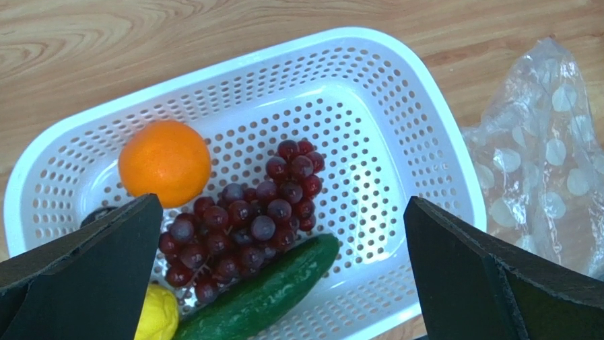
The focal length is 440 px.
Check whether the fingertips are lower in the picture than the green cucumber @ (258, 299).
No.
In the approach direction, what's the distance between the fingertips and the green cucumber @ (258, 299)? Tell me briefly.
6.0 centimeters from the fingertips.
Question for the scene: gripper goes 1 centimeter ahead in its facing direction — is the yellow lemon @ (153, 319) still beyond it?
Yes.
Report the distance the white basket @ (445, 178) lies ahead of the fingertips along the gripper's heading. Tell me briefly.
Approximately 15.0 centimeters.
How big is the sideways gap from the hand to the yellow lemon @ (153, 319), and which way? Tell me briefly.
I'd say 10.3 centimeters to the left.
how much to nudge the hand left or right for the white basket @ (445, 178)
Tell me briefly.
Looks like 14.2 centimeters to the right.
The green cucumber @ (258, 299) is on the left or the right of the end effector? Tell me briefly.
Should be left.
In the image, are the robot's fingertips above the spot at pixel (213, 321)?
Yes.
